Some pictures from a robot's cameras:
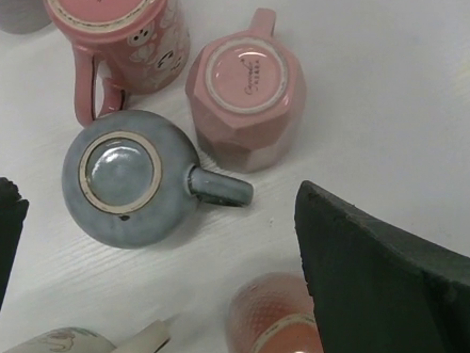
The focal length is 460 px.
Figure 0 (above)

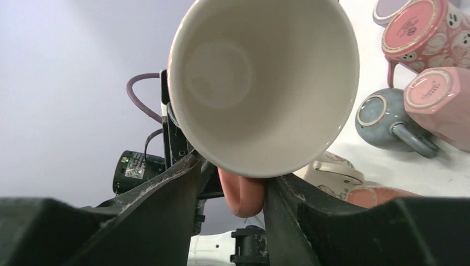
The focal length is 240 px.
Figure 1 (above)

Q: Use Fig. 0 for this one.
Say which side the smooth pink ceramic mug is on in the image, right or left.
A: Left.
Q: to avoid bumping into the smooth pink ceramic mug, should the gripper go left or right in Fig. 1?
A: Left.
